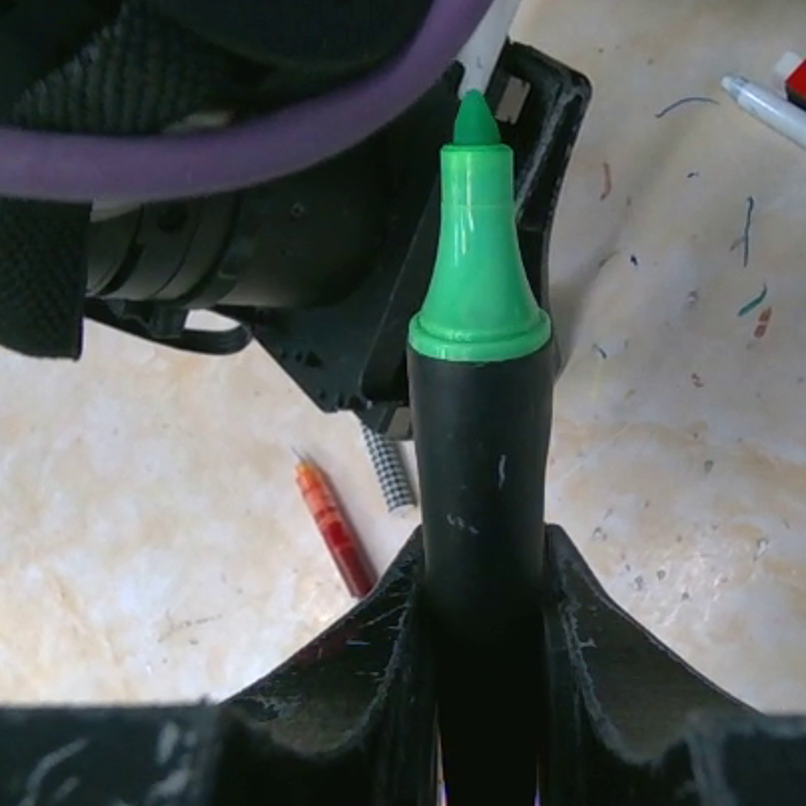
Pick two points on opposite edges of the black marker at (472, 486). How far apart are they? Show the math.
Physical span ~ 1.4 cm
Edges: (418, 490), (543, 482)
Span in pixels = sqrt((543 - 418)**2 + (490 - 482)**2) = 125 px
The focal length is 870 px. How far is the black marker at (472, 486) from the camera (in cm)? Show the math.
Depth = focal length * physical span / span in pixels = 870 * 1.4 / 125 = 9.7 cm
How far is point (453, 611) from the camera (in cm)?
10.4
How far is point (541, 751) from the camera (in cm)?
11.5
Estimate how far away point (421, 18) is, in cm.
11.2
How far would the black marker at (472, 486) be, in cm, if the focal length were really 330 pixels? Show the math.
Depth = focal length * physical span / span in pixels = 330 * 1.4 / 125 = 3.7 cm
